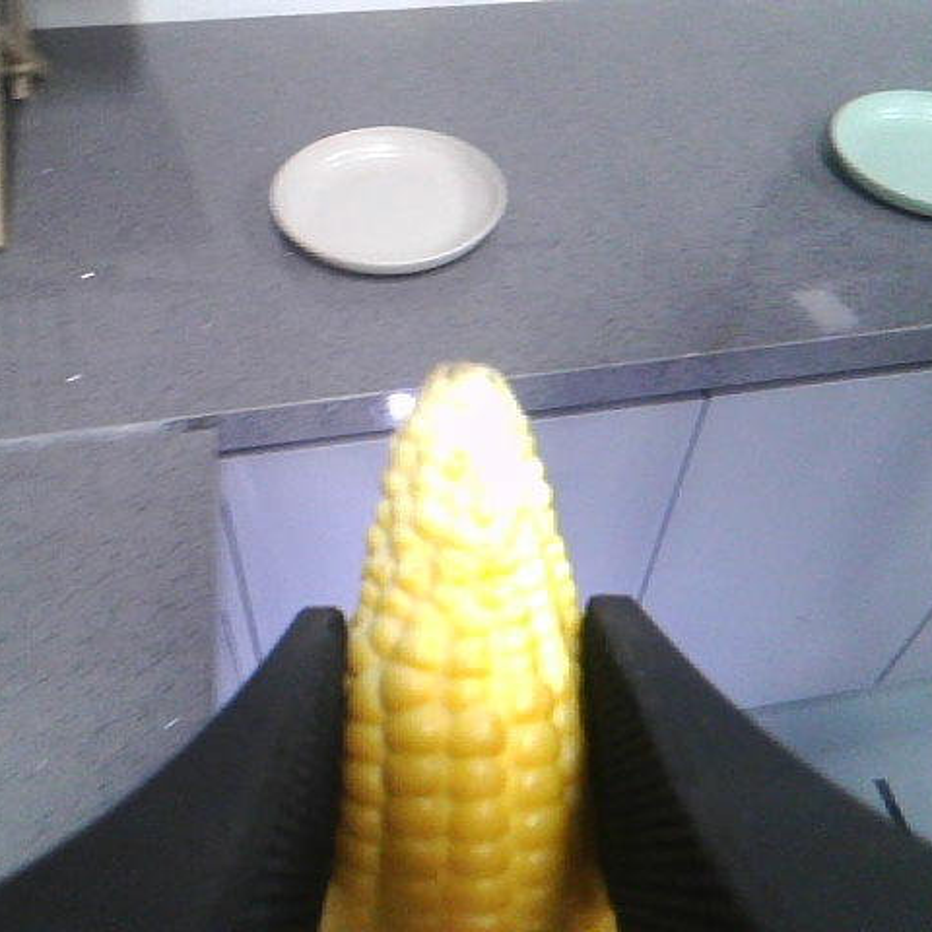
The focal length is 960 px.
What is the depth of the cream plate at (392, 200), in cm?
82.1
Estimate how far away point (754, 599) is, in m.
1.08
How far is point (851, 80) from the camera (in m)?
1.03
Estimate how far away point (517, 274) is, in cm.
80.2
